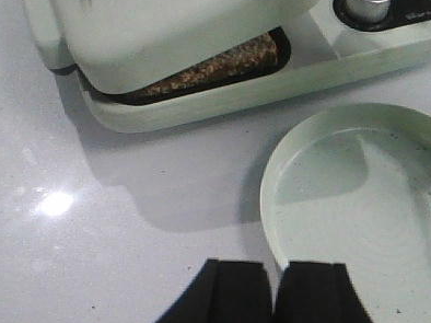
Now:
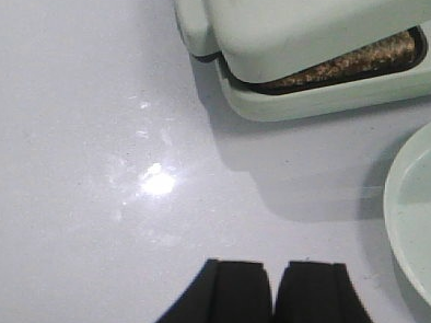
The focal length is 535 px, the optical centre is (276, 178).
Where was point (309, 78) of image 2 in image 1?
[174, 86]
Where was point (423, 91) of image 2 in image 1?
[291, 92]
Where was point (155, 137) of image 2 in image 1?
[18, 157]
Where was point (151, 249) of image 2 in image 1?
[19, 277]
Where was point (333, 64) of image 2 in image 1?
[197, 70]
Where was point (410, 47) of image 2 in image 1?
[273, 50]
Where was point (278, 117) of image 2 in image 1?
[148, 127]
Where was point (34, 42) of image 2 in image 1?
out of view
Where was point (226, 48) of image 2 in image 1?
[81, 60]
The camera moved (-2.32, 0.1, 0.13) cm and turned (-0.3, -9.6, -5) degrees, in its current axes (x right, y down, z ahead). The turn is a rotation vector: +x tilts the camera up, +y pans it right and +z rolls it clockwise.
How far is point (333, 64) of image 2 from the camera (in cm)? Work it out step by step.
Match in image 1: (197, 70)
Lens distortion: small
Without the rotation = (197, 70) rotated by (0.3, 9.6, 5) degrees = (297, 66)
Shift in x = 297 - 333 = -36 px
Pixels from centre = 297 - 276 = 21 px
Depth = (focal length * move right - pixels from centre * move ahead) / shift = (535 * (-2.32) - 21 * 0.13) / (-36) = (-1241.2 - 2.73) / (-36) = -1243.93 / (-36) = 34.6 cm
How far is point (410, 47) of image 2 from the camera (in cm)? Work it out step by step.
Match in image 1: (273, 50)
Lens distortion: small
Without the rotation = (273, 50) rotated by (0.3, 9.6, 5) degrees = (375, 49)
Shift in x = 375 - 410 = -35 px
Pixels from centre = 375 - 276 = 99 px
Depth = (focal length * move right - pixels from centre * move ahead) / shift = (535 * (-2.32) - 99 * 0.13) / (-35) = (-1241.2 - 12.87) / (-35) = -1254.07 / (-35) = 35.8 cm
